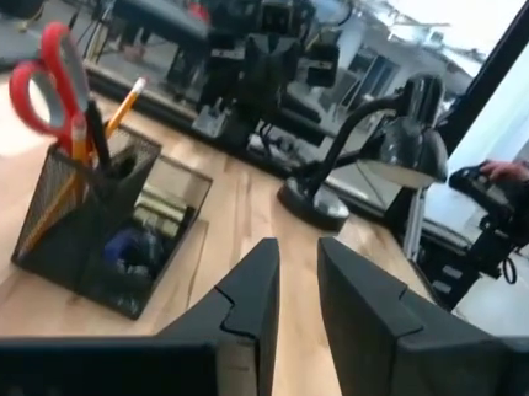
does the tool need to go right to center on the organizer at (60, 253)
No
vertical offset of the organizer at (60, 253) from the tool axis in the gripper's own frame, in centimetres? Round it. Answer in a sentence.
The up/down offset of the organizer at (60, 253) from the tool axis, in the tool frame, is 8 cm down.
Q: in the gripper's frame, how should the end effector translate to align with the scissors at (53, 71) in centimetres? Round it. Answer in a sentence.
Move 13 cm to the left and 4 cm up.
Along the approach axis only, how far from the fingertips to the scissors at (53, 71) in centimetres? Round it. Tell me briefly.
Approx. 14 cm.
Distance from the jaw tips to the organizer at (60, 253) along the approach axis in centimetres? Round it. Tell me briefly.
Approx. 13 cm.
